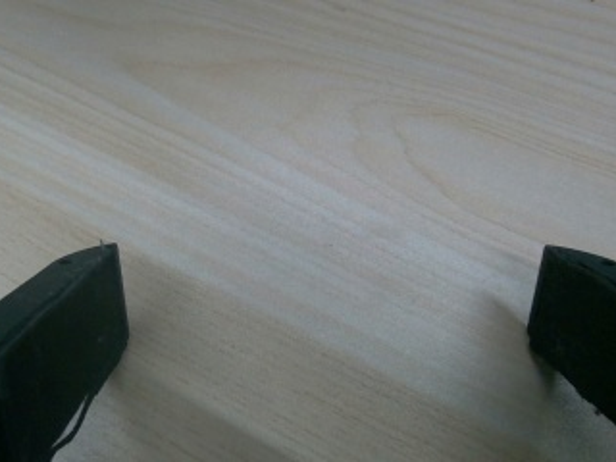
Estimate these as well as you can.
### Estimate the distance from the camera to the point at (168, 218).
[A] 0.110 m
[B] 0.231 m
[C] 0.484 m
[A]

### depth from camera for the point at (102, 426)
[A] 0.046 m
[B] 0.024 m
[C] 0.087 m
[C]

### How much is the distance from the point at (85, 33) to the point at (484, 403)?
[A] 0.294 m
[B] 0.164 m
[B]

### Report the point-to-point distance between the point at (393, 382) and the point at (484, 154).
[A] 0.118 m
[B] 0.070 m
[B]

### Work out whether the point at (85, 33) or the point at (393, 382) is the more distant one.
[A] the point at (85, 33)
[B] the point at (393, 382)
[A]

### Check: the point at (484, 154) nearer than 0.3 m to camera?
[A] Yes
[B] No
[A]

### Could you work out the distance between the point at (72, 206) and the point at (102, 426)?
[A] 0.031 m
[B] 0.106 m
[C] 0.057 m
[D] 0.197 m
[C]

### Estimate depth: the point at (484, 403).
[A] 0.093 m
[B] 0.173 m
[A]

